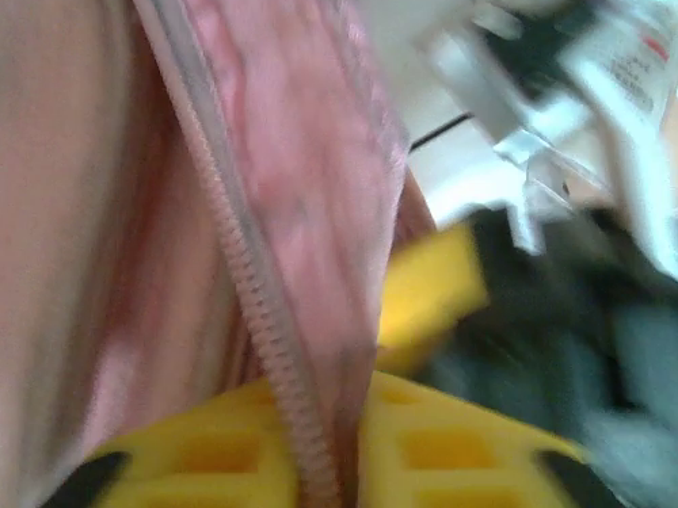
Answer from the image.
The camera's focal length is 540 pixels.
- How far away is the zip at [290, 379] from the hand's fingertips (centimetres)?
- 2.8 centimetres.
